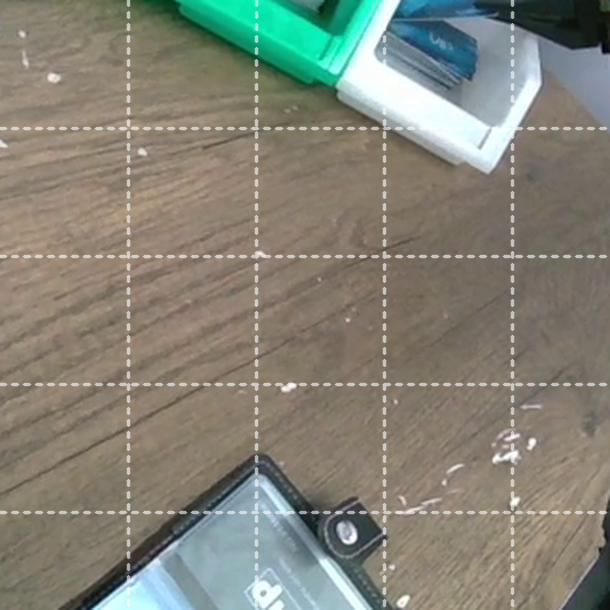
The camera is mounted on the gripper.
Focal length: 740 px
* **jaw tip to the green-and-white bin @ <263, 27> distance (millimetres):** 408
